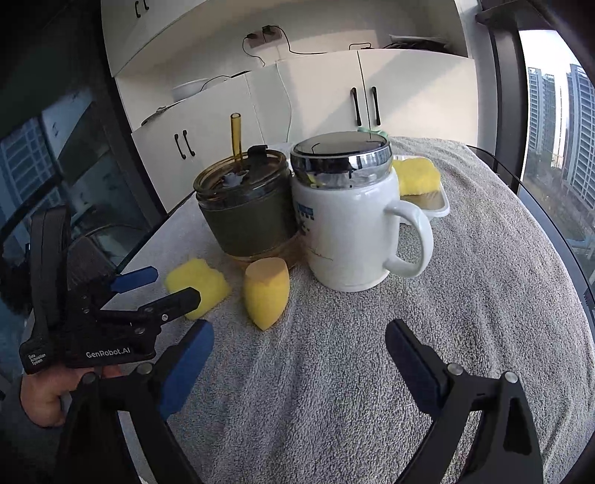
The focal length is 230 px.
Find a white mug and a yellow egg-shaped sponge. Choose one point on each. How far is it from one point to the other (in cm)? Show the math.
White mug: at (348, 227), depth ~ 15.0 cm
Yellow egg-shaped sponge: at (267, 276), depth ~ 17.6 cm
Offset in the image plane ~ 6.7 cm
Depth offset = 17.6 - 15.0 = 2.6 cm
Straight-line distance = sqrt(offset in the image plane**2 + depth offset**2) = sqrt(6.7**2 + 2.6**2) = 7.2 cm
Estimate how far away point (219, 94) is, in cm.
63.9
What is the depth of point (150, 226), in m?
1.13
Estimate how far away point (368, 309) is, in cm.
17.8
